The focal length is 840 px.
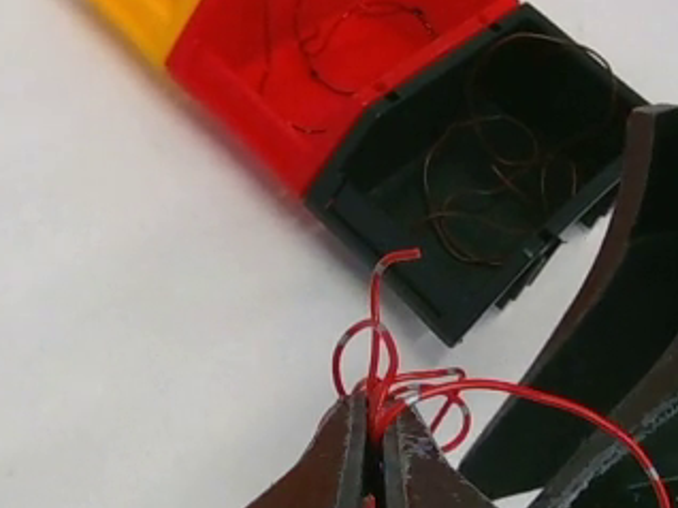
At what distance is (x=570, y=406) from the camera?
0.23m

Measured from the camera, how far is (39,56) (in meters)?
0.54

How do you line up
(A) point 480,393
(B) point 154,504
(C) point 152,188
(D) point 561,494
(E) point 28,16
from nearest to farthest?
(D) point 561,494, (B) point 154,504, (A) point 480,393, (C) point 152,188, (E) point 28,16

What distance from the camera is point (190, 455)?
419mm

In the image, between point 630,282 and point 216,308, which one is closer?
point 630,282

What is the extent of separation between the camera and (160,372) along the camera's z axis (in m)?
0.44

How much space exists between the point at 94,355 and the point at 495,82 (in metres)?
0.29

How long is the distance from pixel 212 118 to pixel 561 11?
280 mm

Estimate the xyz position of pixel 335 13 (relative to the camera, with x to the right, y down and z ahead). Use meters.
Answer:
(-0.001, -0.158, 0.569)

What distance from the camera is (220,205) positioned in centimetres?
49.9

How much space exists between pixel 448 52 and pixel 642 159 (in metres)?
0.27

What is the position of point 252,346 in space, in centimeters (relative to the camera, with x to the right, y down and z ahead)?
(-4.6, 5.1, 45.5)

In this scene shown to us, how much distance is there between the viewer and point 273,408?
1.437ft

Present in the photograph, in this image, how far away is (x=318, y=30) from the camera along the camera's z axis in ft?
1.85

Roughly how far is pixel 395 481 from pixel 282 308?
37.1 centimetres

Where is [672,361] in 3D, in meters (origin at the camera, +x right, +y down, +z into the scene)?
(0.074, 0.024, 0.180)

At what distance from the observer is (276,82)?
1.791 ft

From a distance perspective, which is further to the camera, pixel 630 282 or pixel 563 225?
pixel 563 225

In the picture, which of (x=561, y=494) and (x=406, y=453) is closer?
(x=406, y=453)

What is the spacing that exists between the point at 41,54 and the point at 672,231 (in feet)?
1.42

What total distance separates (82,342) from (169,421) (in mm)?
64

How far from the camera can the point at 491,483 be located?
238mm

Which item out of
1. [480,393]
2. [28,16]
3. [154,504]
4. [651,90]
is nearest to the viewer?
[154,504]
